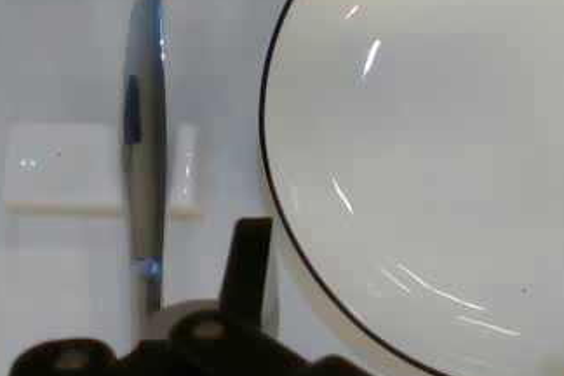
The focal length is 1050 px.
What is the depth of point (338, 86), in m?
0.370
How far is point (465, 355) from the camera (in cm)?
33.6
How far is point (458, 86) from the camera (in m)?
0.372
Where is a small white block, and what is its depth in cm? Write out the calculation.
Location: (68, 171)
Opposite edges: (6, 168), (121, 171)
Span in pixels = sqrt((121 - 6)**2 + (171 - 168)**2) = 115 px
Actual span ~ 4.3 cm
Distance from the camera = focal length * actual span / span in pixels = 1050 * 4.3 / 115 = 39.3 cm
